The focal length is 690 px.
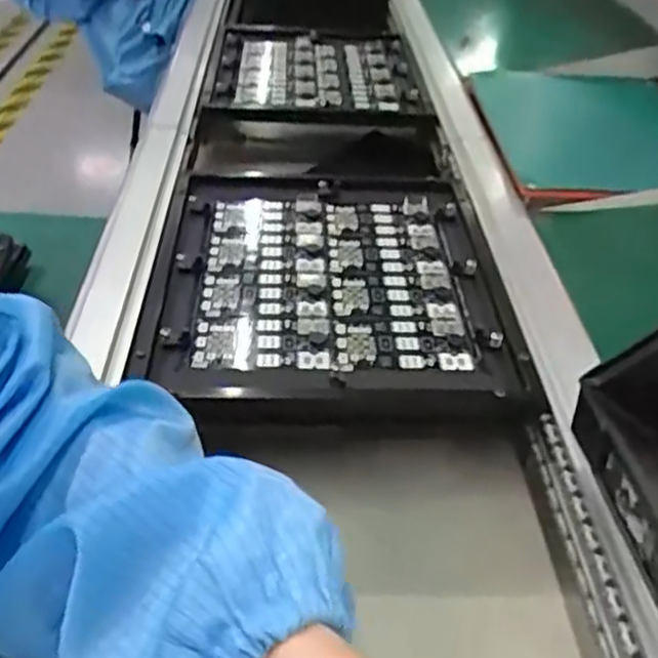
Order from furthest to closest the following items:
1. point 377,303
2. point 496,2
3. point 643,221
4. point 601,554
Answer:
point 496,2, point 643,221, point 377,303, point 601,554

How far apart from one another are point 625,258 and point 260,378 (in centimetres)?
41.8

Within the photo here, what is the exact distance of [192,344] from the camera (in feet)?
1.595

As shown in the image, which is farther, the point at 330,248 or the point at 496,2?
the point at 496,2

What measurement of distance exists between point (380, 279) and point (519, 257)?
0.132m

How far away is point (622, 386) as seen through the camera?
37.3 cm

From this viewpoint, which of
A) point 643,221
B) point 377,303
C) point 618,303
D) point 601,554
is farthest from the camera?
point 618,303

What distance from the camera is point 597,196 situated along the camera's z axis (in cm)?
66.0

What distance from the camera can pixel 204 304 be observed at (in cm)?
52.5

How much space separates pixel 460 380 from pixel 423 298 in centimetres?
9.7

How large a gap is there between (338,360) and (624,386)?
7.49 inches

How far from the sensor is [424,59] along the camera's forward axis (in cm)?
100.0

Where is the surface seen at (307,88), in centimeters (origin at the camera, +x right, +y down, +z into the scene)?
(-2.7, -30.4, 87.7)

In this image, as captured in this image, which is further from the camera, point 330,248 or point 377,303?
point 330,248

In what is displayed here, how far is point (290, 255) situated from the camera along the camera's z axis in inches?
22.88

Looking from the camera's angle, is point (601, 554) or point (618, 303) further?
point (618, 303)

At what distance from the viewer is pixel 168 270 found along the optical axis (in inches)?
21.65

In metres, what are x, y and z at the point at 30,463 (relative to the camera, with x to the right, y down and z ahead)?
(-0.127, 0.057, 0.294)

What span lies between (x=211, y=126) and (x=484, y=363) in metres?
0.793

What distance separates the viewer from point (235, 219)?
0.616 meters

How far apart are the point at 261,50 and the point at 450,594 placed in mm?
819

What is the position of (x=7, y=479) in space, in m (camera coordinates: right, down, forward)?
(-0.133, 0.062, 0.287)

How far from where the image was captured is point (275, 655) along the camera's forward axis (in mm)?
223
